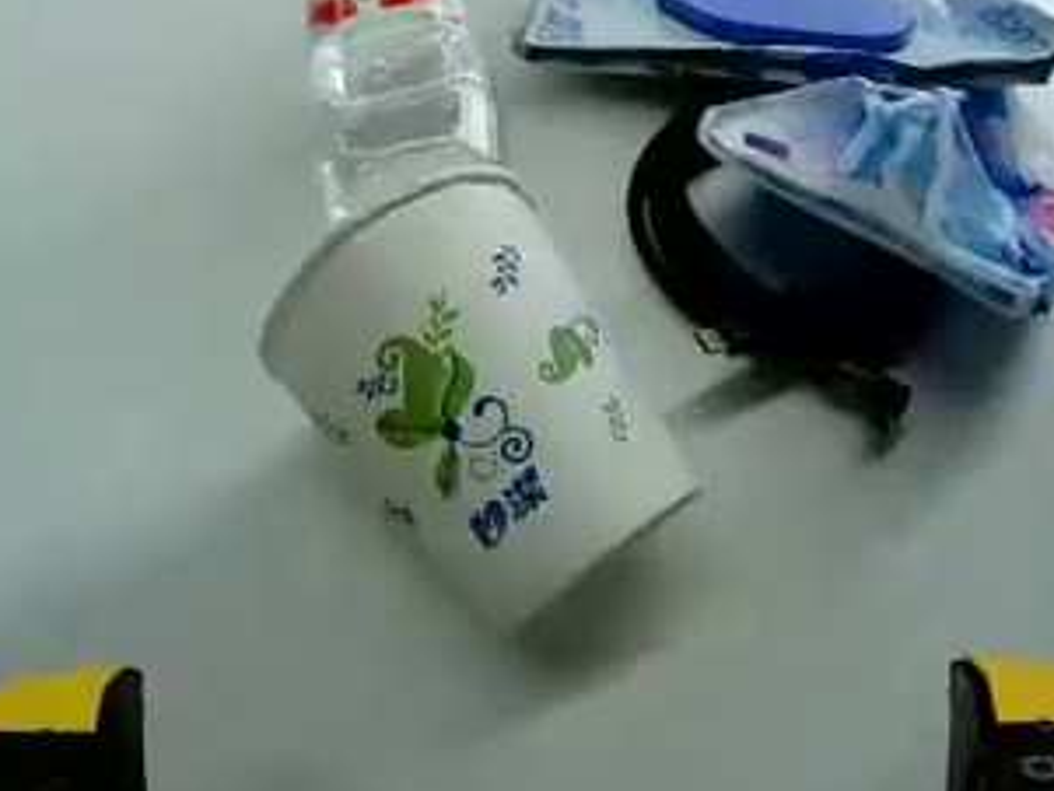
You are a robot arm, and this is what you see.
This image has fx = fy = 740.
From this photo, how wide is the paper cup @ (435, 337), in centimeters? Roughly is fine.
8
